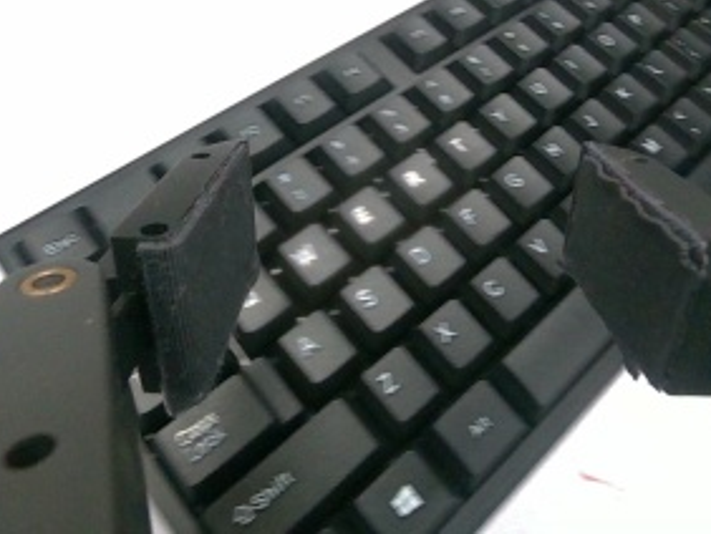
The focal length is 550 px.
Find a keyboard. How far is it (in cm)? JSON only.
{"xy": [689, 46], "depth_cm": 19.3}
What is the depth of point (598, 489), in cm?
14.0
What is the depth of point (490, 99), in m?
0.18
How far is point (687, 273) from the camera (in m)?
0.08
